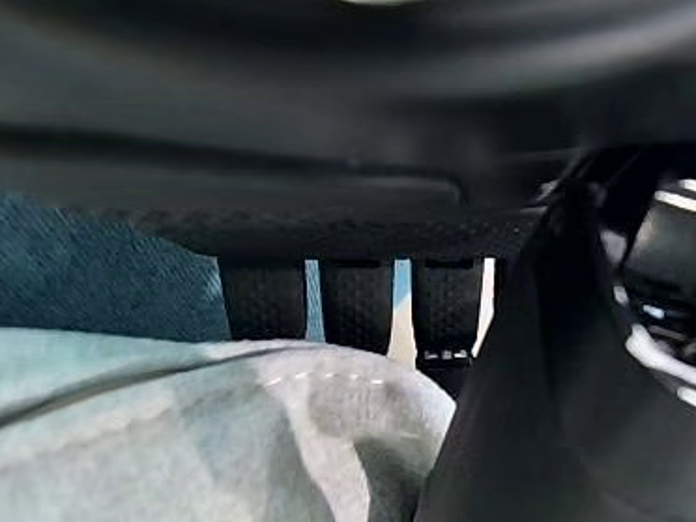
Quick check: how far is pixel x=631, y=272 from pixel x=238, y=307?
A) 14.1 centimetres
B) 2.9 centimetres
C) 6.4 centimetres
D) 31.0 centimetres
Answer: C) 6.4 centimetres
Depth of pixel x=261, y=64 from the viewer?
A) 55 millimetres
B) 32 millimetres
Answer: A) 55 millimetres
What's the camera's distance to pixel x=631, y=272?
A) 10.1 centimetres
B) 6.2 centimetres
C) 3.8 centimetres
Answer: B) 6.2 centimetres
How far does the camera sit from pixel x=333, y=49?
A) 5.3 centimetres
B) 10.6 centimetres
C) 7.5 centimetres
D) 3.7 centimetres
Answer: A) 5.3 centimetres
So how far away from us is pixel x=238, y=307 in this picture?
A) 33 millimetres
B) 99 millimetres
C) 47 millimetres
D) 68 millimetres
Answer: B) 99 millimetres
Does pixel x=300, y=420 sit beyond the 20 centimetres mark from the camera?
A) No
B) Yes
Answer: A) No
